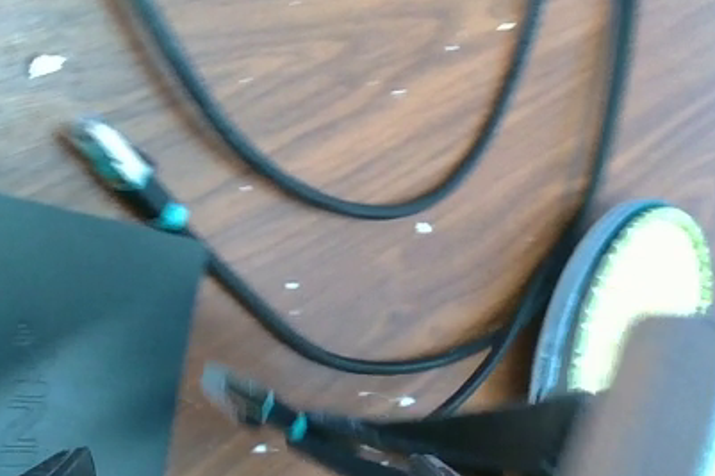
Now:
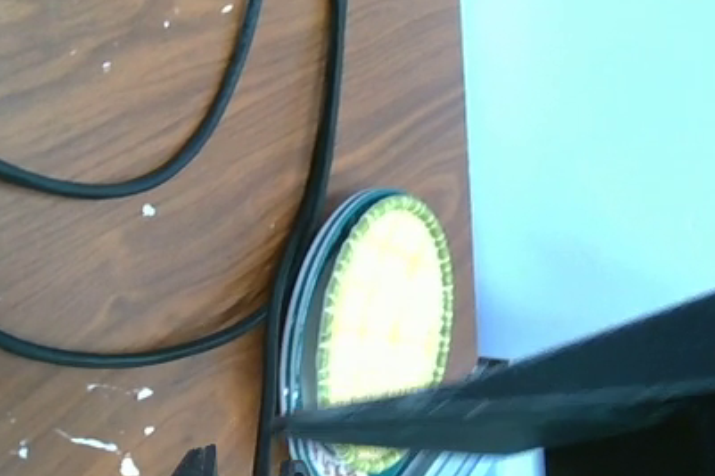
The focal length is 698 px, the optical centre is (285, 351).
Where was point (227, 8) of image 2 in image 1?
[506, 25]
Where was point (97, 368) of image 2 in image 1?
[371, 374]
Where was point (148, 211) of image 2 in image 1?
[423, 228]
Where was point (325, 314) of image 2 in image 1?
[580, 330]
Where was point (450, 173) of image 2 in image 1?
[710, 177]
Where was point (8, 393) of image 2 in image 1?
[298, 396]
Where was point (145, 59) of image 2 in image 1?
[431, 84]
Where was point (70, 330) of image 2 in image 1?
[351, 341]
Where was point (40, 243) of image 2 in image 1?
[333, 261]
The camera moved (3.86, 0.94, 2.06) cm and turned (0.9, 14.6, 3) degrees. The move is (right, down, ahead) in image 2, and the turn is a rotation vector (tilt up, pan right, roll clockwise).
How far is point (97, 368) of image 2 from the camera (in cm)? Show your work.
Same point in image 1: (371, 374)
Lens distortion: small
Without the rotation = (371, 374) rotated by (-0.9, -14.6, -3) degrees = (194, 385)
Parallax in x = 194 − 97 = 97 px
Pixels from centre = 194 − 285 = -91 px
Depth = (focal length × move right − pixels from centre × move ahead) ÷ parallax = (698 × 3.86 − (-91) × 2.06) ÷ 97 = (2694.28 − (-187.46)) ÷ 97 = 2881.74 ÷ 97 = 29.7 cm
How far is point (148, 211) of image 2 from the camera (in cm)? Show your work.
Same point in image 1: (423, 228)
Lens distortion: small
Without the rotation = (423, 228) rotated by (-0.9, -14.6, -3) degrees = (237, 239)
Parallax in x = 237 − 148 = 89 px
Pixels from centre = 237 − 285 = -48 px
Depth = (focal length × move right − pixels from centre × move ahead) ÷ parallax = (698 × 3.86 − (-48) × 2.06) ÷ 89 = (2694.28 − (-98.88)) ÷ 89 = 2793.16 ÷ 89 = 31.4 cm
